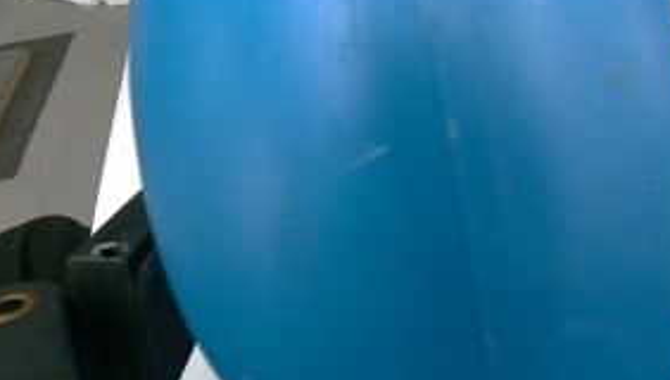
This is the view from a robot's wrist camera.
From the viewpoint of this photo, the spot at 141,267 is 3 inches away.
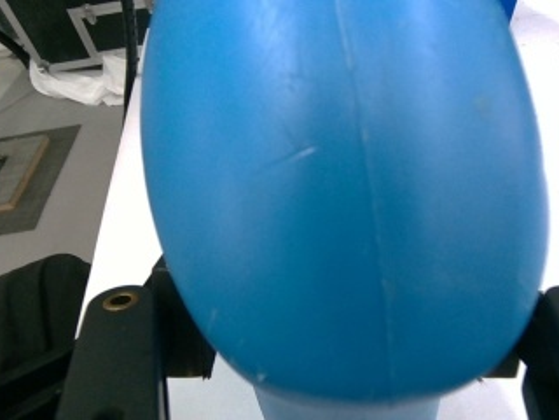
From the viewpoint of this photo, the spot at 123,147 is 13 inches away.
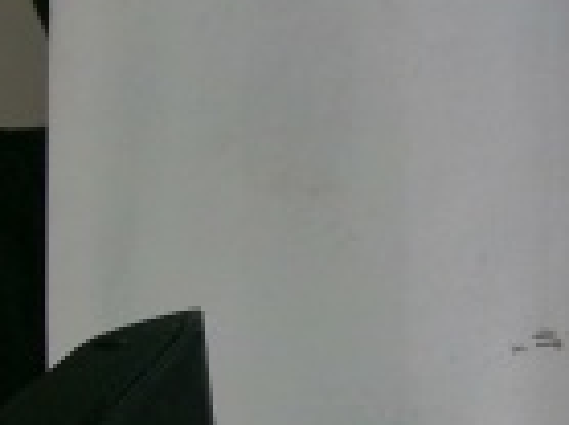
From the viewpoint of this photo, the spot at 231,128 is 12 inches away.
